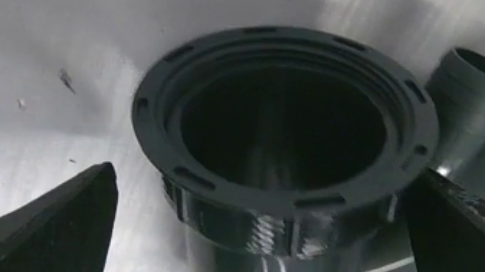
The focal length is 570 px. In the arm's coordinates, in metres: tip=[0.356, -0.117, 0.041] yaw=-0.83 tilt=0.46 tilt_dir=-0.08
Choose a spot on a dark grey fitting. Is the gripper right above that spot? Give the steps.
Dark grey fitting: at (288, 137)
Spot straight below the gripper: (253, 178)
Error right in the picture ~ 0.011 m
Error up in the picture ~ 0.008 m
Picture right, in the arm's axes = (cos(yaw), sin(yaw)) = (cos(-0.83), sin(-0.83)) = (0.675, -0.738)
Picture up, in the arm's axes = (-sin(yaw), cos(yaw)) = (0.738, 0.675)
Move = error right * picture right + error up * picture up = 0.011 * (0.675, -0.738) + 0.008 * (0.738, 0.675) = (0.013, -0.003) m
Goal = tip + move = (0.356, -0.117) + (0.013, -0.003) = (0.369, -0.120) m
Length of the move = sqrt(0.013**2 + (-0.003)**2) = 0.013 m
Lined up (within 0.02 m)? 0.013 < 0.02, so yes
